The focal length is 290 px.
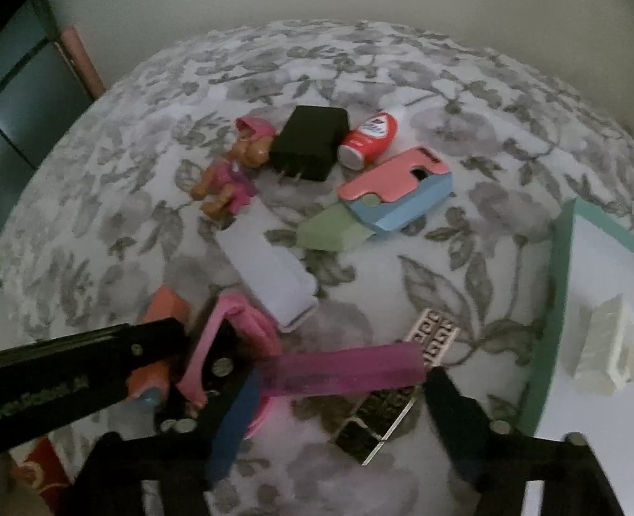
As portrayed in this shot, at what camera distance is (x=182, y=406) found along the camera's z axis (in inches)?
4.35

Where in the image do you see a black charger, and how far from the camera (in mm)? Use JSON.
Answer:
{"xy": [309, 144], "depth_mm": 175}

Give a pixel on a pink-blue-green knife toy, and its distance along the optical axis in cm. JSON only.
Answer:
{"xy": [391, 197], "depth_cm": 15.5}

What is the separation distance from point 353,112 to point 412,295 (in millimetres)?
168

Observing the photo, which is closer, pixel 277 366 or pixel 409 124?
pixel 277 366

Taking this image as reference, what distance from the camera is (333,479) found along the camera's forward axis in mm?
109

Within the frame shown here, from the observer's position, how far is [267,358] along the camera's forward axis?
129 millimetres

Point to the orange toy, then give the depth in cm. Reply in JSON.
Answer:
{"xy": [163, 374], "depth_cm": 11.1}

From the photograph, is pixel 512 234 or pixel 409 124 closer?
pixel 512 234

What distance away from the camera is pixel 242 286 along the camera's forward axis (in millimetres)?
164

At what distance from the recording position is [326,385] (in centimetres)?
11.3

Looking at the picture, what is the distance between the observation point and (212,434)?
0.220 feet

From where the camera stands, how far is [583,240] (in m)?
0.136

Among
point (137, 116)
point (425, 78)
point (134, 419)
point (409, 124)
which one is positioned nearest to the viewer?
point (134, 419)

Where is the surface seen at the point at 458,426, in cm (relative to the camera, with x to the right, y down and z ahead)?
(4.4, 5.2, 7.0)

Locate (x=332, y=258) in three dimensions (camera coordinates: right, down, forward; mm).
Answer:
(9, 0, 163)

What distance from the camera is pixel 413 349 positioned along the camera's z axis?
111 millimetres

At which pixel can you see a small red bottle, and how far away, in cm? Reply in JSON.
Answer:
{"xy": [370, 139], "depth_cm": 18.0}

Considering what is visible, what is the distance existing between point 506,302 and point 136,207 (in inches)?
11.45

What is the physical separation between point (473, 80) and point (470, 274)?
0.245 metres

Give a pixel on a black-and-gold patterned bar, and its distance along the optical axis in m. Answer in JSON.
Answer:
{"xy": [381, 421], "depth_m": 0.108}

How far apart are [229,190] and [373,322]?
120 millimetres

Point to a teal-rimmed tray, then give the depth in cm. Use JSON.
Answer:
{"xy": [549, 328], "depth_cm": 11.1}
